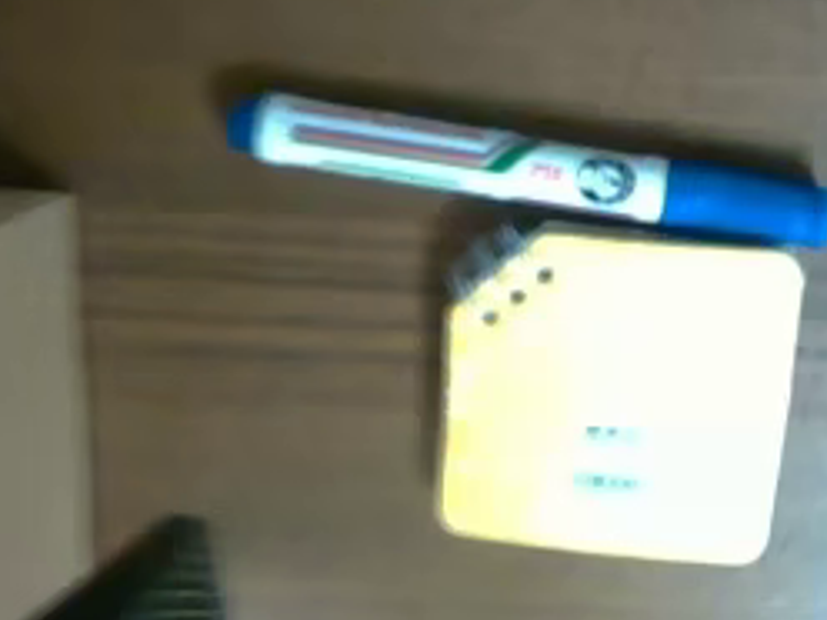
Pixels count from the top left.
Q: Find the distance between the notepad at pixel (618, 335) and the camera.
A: approx. 24.9 centimeters
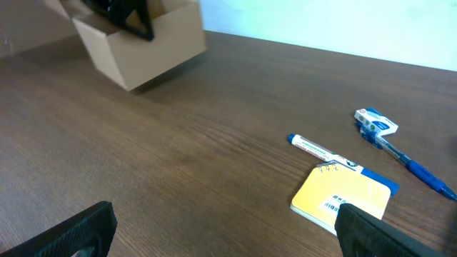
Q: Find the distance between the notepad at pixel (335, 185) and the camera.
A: approx. 25.8 centimeters
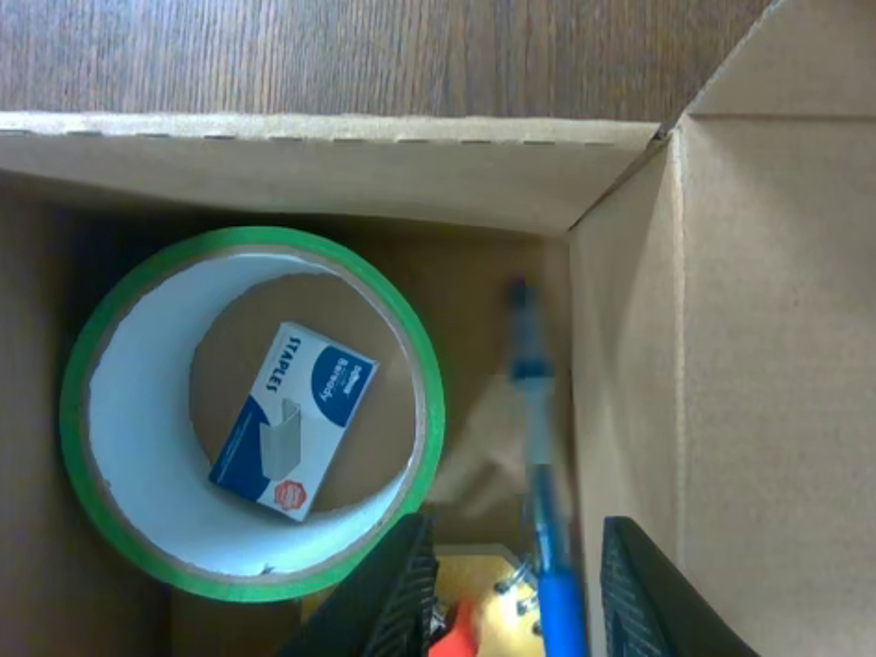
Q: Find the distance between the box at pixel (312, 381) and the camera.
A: approx. 17.7 centimeters
